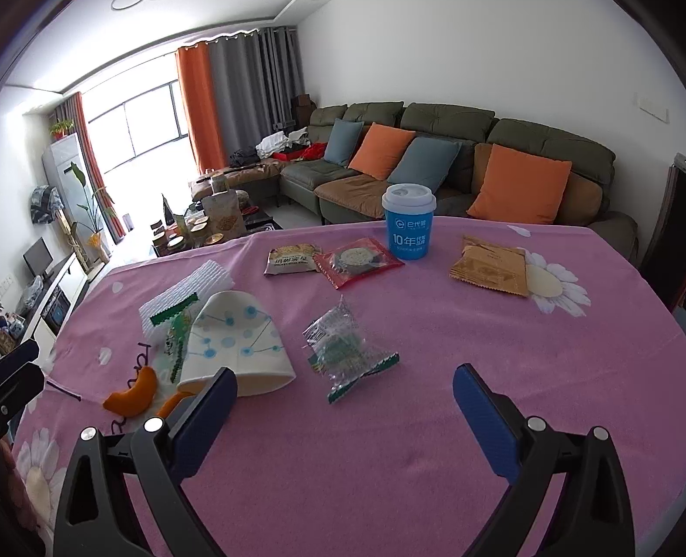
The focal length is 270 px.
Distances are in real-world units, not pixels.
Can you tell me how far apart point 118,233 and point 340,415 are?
4.084 m

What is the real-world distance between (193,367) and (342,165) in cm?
208.6

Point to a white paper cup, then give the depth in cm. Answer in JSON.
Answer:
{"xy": [237, 342], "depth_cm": 18.7}

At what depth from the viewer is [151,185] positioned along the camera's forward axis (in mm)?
3414

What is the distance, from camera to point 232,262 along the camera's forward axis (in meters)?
0.326

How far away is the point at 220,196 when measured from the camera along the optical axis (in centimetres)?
102.9

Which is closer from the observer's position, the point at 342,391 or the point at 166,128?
the point at 342,391

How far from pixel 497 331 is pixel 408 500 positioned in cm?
15.6

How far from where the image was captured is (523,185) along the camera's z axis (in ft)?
2.970

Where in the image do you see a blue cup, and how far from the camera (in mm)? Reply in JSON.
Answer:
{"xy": [408, 220], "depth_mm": 273}

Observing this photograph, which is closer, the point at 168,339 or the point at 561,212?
the point at 168,339

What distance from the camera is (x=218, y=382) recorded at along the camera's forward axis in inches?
3.57

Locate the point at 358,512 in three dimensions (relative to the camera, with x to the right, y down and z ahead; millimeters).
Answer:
(8, 131, 107)

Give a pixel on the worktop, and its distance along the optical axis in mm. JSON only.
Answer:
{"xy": [429, 429], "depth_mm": 146}

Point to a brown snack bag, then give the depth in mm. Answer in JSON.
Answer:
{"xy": [490, 267], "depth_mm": 257}

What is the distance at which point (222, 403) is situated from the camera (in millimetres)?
88

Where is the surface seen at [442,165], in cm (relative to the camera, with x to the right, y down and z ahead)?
(53.7, -62.6, 129.4)

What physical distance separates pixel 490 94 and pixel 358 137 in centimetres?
105.8

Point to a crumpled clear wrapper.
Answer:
(342, 346)

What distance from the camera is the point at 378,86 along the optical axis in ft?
6.413

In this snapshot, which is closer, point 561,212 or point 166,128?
point 561,212

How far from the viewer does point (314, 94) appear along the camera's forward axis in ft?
9.608

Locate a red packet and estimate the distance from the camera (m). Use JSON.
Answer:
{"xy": [357, 261], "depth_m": 0.296}
